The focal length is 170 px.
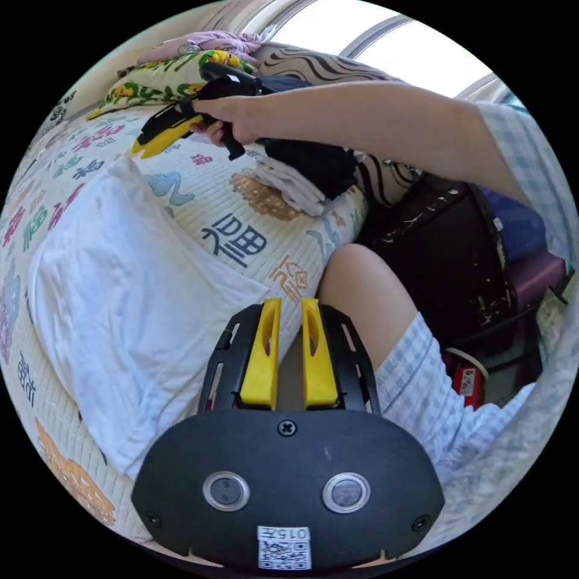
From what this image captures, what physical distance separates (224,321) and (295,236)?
6.81 inches

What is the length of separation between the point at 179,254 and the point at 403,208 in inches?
25.53

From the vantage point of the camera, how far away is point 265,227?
0.24m

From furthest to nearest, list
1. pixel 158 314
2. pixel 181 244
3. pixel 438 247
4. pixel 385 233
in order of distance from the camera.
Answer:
pixel 385 233, pixel 438 247, pixel 181 244, pixel 158 314

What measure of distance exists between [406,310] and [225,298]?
0.24 metres

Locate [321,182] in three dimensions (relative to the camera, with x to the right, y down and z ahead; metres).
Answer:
(0.052, -0.198, 0.256)

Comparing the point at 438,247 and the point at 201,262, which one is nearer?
the point at 201,262

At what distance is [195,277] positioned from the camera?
0.558 ft

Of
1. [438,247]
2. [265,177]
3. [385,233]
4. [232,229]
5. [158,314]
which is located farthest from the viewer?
[385,233]

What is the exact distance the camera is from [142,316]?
12.7cm

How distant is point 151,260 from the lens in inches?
5.86

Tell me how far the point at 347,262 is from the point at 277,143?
0.833 feet

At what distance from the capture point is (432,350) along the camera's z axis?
171 millimetres

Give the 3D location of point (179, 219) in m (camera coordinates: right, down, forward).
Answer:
(-0.148, -0.100, 0.181)

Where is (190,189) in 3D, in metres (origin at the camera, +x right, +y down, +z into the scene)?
(-0.157, -0.166, 0.205)

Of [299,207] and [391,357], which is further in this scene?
[299,207]

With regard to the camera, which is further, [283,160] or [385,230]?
[385,230]

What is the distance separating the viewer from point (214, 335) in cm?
16.0

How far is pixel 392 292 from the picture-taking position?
8.76 inches

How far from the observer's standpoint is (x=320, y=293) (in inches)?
11.34

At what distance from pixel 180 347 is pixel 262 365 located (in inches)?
4.27

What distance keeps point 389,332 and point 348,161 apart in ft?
0.91

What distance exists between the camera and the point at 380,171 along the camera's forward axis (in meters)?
0.49
